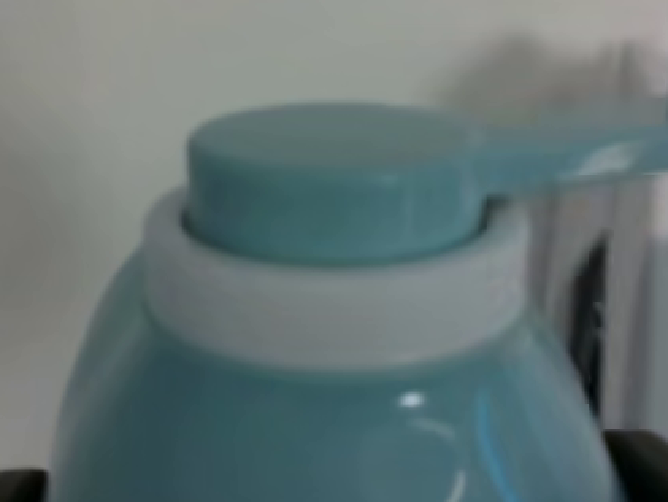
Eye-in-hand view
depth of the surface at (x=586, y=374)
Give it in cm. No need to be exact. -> Approximately 27 centimeters.
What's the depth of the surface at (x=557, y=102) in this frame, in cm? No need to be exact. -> Close to 27 centimeters.
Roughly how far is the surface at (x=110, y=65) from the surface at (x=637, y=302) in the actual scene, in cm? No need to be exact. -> The distance is about 16 centimeters.
